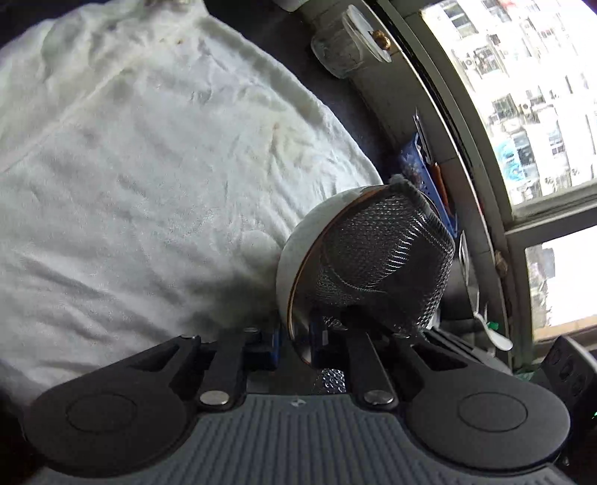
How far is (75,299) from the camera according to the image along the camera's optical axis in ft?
0.30

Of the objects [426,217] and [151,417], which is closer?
[151,417]

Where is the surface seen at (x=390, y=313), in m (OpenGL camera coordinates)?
(0.055, -0.038, -0.155)

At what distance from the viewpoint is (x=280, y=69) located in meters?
0.23

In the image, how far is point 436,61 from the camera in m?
0.38

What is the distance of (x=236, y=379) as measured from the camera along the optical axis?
67mm

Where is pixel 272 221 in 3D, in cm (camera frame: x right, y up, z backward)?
(-1.6, 1.9, -19.0)

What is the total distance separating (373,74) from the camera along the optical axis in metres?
0.38

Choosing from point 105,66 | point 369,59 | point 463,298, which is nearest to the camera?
point 105,66

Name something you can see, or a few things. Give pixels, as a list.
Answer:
- grey metallic mesh cloth (384, 261)
- white bowl (310, 239)

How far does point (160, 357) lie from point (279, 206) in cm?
14.2

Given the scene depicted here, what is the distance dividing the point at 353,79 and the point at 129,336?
46.5 centimetres

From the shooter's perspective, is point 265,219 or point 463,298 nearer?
point 265,219

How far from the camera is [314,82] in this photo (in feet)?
0.98

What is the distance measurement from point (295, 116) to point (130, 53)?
16.0 cm

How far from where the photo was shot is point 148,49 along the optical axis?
0.13 meters

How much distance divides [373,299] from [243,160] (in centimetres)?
12.4

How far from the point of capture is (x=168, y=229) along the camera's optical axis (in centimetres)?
13.4
